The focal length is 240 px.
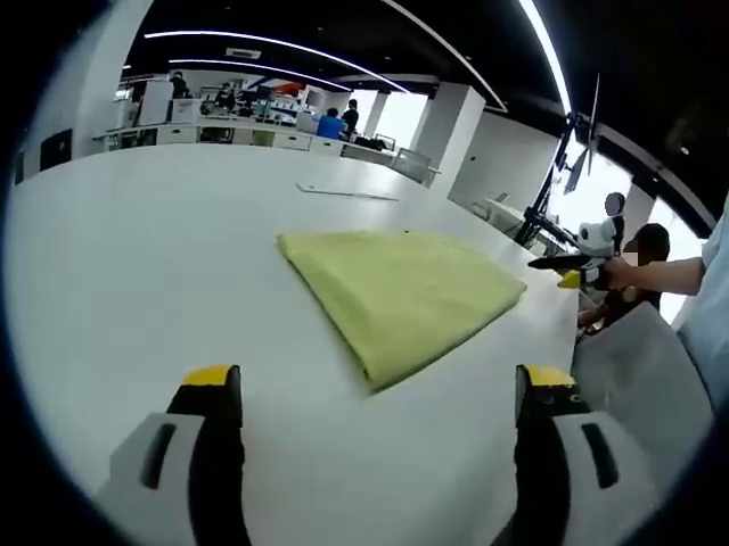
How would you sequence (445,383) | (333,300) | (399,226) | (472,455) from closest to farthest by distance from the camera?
(472,455), (445,383), (333,300), (399,226)

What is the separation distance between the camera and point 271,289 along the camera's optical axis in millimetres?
211

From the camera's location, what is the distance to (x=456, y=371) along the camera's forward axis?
197 millimetres

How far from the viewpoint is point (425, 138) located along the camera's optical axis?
159.64 inches

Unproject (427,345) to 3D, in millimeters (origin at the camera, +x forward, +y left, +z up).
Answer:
(215, -48, -74)

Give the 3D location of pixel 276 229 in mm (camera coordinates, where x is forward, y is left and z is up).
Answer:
(306, 137, 52)

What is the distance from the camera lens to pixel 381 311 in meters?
0.235

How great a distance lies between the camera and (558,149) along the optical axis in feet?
2.576

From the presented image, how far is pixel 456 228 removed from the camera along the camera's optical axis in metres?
0.625

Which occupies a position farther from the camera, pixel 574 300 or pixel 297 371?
pixel 574 300

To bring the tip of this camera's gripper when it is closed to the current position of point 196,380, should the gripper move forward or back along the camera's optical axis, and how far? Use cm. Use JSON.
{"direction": "back", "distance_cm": 5.6}

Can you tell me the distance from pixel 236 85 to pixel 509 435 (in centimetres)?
644.2

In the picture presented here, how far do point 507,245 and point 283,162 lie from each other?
77.5 centimetres

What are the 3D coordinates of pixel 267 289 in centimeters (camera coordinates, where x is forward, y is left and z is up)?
(20.9, 10.3, -2.1)

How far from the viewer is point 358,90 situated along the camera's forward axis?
5723 mm

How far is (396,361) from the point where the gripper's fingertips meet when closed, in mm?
72

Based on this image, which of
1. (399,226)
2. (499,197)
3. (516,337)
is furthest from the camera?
(499,197)

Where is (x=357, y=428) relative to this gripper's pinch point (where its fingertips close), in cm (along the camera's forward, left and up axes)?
(0.5, 1.0, -5.4)

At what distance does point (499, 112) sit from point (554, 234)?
15.574ft

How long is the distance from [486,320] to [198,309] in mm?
319

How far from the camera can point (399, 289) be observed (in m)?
0.278

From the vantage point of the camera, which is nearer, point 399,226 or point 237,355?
point 237,355

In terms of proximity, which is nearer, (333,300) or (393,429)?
(393,429)

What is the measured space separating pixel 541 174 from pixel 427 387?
504.0 centimetres

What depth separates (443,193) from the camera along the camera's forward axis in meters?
4.451

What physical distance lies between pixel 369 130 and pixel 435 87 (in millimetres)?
2265

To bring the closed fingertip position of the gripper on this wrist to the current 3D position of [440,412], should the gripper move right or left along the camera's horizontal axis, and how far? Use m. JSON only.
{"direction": "right", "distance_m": 0.052}
